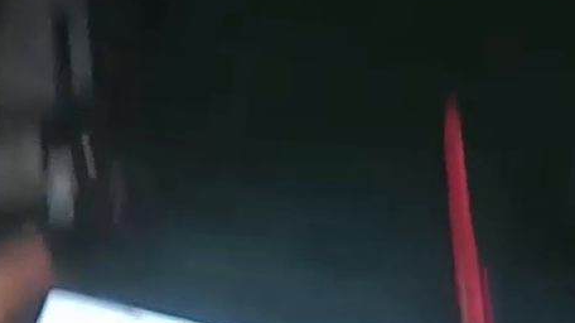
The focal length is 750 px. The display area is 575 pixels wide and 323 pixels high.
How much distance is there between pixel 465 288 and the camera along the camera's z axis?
0.339m

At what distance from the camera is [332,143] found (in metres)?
0.447

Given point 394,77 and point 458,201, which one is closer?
point 458,201

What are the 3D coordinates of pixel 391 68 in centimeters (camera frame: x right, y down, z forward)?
(6.2, -5.5, 44.2)

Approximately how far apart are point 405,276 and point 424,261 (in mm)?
14

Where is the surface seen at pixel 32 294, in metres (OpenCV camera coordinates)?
(-0.102, 0.053, 0.308)

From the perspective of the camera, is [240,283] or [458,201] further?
[240,283]

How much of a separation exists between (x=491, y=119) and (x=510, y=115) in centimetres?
1.1

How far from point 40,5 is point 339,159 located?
0.603 feet

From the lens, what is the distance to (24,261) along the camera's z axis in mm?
305

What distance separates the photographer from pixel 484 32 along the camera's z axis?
419 mm

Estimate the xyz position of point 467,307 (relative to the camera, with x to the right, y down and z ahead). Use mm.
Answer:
(82, 66, 335)

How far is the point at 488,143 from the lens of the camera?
16.15 inches

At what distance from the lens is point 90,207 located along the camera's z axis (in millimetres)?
424

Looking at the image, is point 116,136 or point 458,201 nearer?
point 458,201

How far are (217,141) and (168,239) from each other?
0.209 feet

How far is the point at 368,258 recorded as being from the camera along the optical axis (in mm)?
430

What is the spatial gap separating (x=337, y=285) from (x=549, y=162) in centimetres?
13.8

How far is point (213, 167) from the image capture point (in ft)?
1.468

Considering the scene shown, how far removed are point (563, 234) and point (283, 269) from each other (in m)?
0.159

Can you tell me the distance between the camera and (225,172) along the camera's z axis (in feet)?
1.469
